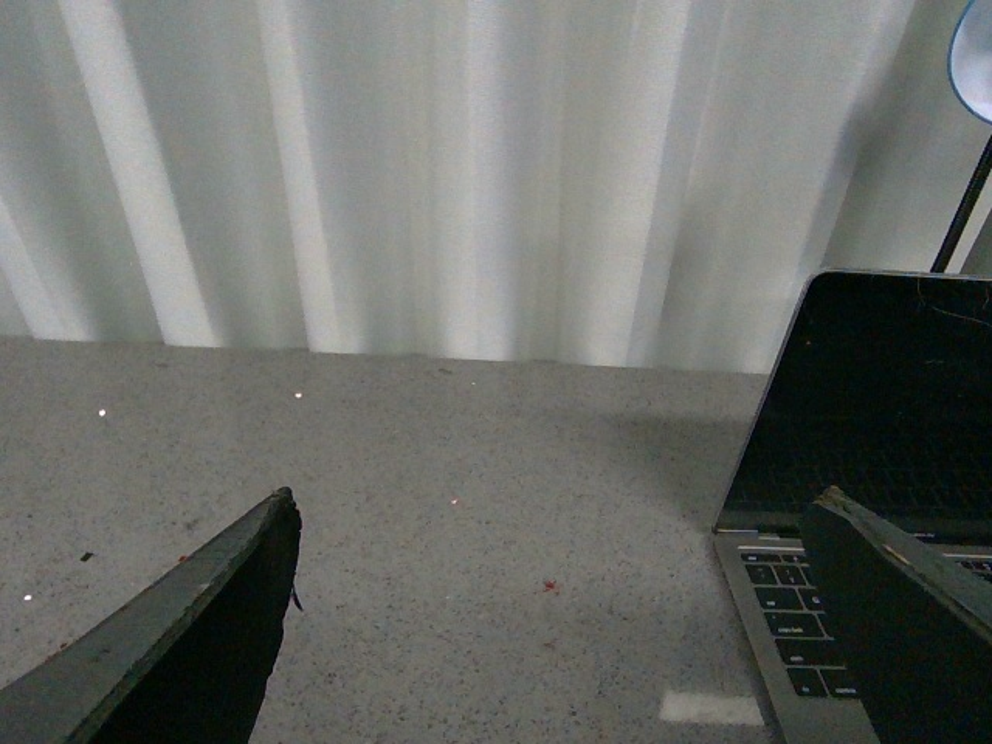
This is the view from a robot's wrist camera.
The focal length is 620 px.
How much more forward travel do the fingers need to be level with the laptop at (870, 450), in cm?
23.4 centimetres.
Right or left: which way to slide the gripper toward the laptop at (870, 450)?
Right.
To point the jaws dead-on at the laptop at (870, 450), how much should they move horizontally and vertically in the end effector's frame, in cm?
Right by 22.6 centimetres, then down by 16.0 centimetres.
